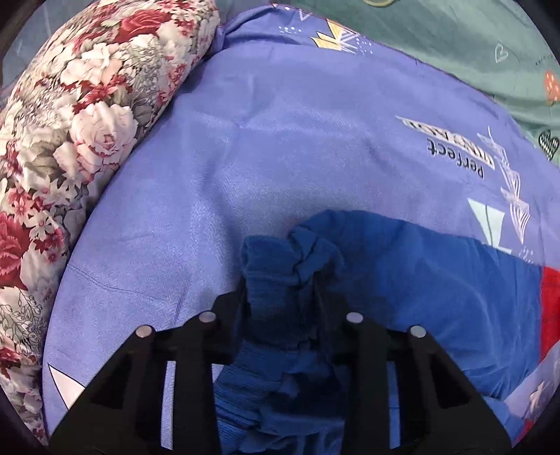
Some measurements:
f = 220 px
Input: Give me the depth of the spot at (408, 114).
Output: about 19.7 centimetres
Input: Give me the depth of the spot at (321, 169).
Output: about 17.3 centimetres
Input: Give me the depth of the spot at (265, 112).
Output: about 19.8 centimetres
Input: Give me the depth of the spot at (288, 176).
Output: about 17.1 centimetres
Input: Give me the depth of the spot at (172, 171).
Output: about 17.1 centimetres
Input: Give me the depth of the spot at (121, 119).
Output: about 14.9 centimetres
